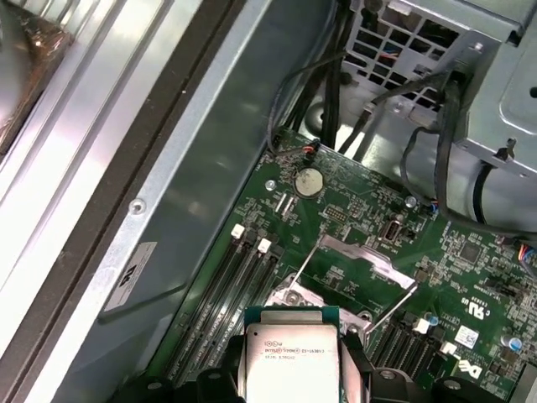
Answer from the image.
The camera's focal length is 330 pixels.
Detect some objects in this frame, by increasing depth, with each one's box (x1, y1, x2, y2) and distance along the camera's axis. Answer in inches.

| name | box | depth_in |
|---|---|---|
| black cable | [435, 82, 537, 241] | 6.7 |
| black cable | [338, 72, 448, 154] | 8.0 |
| black cable | [265, 51, 347, 156] | 8.2 |
| black cable | [519, 259, 537, 280] | 8.3 |
| black cable | [399, 127, 439, 206] | 8.6 |
| green motherboard | [149, 147, 537, 400] | 8.9 |
| black cable | [320, 2, 354, 149] | 9.2 |
| black cable | [472, 161, 494, 224] | 9.4 |

